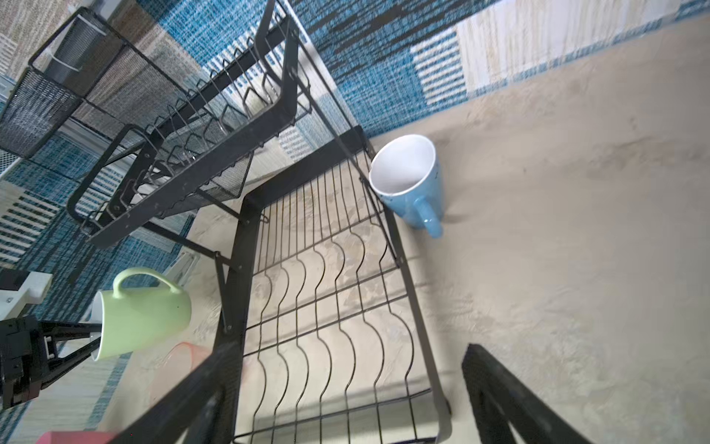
[request] Tell me if the spot at pixel [225, 40] is nearer to the camera than 30 inches.
[reply] yes
[request] Tell me if the pale green mug seen at [146, 315] is nearer to the camera than 30 inches.
[reply] yes
[request] Tell me if the spot at pixel [570, 343] is nearer to the camera than 20 inches.
[reply] yes
[request] Tell me if the spot at pixel [448, 174] is nearer to the camera than 6 inches.
[reply] no
[request] Tell me if the spot at pixel [558, 73] is nearer to the camera than 6 inches.
[reply] no
[request] Tell me if the spot at pixel [510, 222] is nearer to the camera than 20 inches.
[reply] yes
[request] Estimate depth: the spot at pixel [455, 403]. (Unit: inches) Digits only.
[reply] 9.7
